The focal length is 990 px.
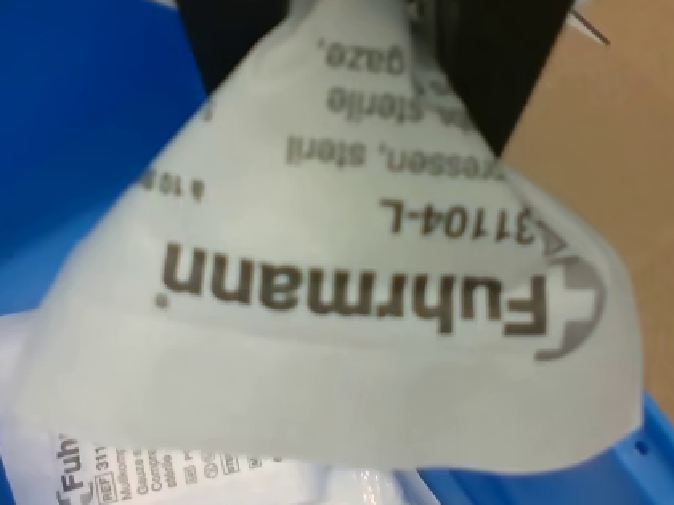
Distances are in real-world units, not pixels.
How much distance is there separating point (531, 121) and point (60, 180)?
7.05 inches

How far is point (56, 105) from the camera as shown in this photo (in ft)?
0.85

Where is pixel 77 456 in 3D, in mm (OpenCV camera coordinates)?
(-66, 52, 256)

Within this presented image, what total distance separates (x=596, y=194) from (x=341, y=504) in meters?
0.16

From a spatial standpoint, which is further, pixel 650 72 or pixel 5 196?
pixel 650 72

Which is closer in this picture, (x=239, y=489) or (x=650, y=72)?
(x=239, y=489)

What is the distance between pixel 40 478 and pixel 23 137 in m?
0.09

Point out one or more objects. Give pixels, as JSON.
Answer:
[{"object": "white packet", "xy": [353, 311]}]

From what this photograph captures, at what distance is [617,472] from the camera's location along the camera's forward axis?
0.20 metres

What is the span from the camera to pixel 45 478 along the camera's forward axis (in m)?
0.25

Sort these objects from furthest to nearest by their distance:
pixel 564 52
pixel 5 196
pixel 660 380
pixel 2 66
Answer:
1. pixel 564 52
2. pixel 660 380
3. pixel 5 196
4. pixel 2 66

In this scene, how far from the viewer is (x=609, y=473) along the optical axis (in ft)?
0.65

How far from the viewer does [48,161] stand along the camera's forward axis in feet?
0.92

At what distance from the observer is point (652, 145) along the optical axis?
37.1 centimetres

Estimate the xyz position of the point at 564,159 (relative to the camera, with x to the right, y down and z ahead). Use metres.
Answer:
(0.084, -0.035, 0.368)

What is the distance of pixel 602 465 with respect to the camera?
199mm

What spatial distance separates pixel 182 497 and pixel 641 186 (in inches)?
8.07

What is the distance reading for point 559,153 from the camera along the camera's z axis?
369 millimetres
